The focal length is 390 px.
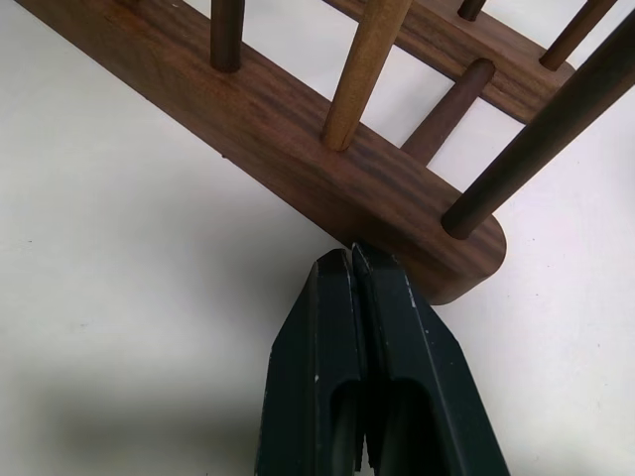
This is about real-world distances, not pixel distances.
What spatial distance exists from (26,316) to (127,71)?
3.02 inches

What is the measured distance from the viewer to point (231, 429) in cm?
8.5

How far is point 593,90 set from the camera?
61 millimetres

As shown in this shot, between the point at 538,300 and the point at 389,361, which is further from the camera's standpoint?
the point at 538,300

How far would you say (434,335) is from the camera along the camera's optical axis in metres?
0.064

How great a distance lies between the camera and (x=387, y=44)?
0.078 meters

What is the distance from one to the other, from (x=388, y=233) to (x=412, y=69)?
0.356 ft

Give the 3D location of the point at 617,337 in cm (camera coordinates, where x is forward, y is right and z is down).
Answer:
(11.7, 9.2, 3.0)

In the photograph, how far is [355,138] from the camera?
0.336 ft

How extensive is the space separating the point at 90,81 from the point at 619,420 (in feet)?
0.601

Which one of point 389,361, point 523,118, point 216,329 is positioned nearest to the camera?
point 389,361

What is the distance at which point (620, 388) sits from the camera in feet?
0.359

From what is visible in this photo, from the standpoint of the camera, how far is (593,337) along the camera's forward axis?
0.115m

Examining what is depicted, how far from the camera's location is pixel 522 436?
0.317ft

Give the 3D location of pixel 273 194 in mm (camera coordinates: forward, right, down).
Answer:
(115, -12, -13)

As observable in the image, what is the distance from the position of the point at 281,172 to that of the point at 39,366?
0.071m

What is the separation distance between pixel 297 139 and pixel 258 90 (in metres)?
0.019

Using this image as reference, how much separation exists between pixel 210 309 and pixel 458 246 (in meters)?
0.062

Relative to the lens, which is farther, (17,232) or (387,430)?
(17,232)

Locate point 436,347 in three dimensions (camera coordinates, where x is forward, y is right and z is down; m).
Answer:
(0.062, 0.020, 0.017)

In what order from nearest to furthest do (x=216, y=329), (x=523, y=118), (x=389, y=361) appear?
(x=389, y=361), (x=216, y=329), (x=523, y=118)

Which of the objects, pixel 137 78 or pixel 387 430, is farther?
pixel 137 78

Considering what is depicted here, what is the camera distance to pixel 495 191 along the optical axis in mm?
81
